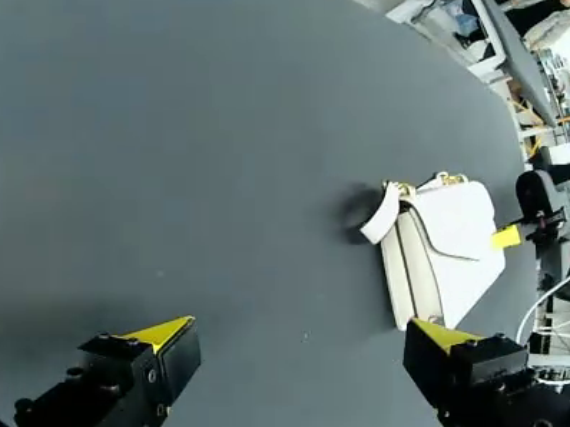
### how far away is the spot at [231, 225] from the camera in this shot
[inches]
8.6 in

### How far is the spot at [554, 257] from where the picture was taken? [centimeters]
106.0 cm

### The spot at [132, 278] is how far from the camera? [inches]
7.0 in

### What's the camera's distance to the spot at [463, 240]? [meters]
0.287 m

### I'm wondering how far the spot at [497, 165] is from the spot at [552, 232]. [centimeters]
26.7 cm

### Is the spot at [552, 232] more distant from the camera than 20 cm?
yes

